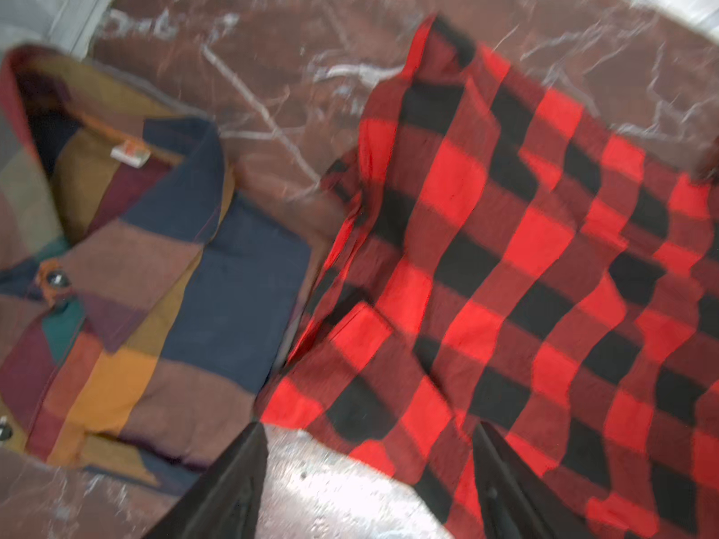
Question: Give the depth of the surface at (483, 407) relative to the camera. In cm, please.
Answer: ~24.8 cm

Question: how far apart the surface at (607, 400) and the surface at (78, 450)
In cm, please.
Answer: ~40.3 cm

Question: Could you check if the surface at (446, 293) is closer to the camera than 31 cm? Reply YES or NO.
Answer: YES

